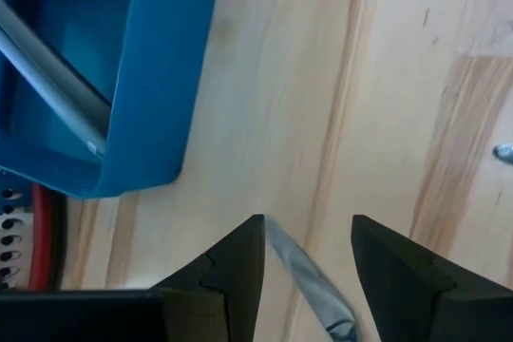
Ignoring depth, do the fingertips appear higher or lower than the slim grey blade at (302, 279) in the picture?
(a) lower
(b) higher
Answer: b
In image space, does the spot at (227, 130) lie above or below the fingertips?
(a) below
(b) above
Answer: b
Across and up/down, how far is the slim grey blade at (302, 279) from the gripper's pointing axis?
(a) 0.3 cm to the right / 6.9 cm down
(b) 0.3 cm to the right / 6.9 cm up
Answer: a
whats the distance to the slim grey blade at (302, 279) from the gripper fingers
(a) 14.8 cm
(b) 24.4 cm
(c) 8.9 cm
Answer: c
